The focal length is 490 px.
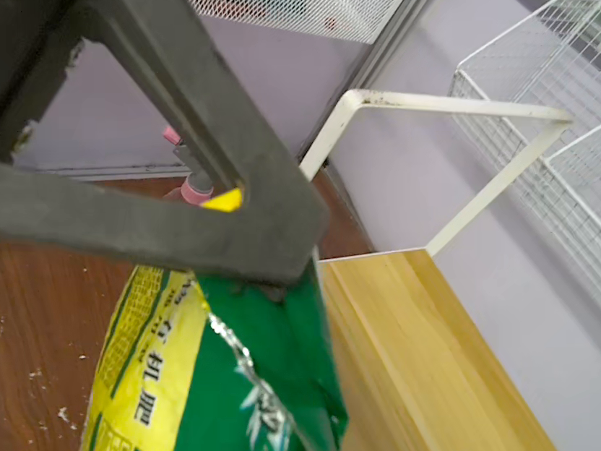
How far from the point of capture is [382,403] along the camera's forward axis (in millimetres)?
338

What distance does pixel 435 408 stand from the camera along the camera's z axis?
0.358 metres

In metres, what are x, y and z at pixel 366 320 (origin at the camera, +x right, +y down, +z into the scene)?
(0.044, 0.066, 0.376)

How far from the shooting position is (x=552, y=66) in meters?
0.600

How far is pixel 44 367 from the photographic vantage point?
0.425 metres

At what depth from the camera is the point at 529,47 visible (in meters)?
0.617

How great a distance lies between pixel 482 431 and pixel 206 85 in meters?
0.357

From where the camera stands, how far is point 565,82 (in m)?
0.592

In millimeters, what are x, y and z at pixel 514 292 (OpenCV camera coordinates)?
(246, 76, 649)

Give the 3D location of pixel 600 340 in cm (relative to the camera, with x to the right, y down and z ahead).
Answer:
(30.5, 11.4, 58.8)

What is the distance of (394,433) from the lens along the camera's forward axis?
32.7 centimetres

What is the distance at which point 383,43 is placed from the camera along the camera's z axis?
2.369 ft

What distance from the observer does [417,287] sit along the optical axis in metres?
0.428
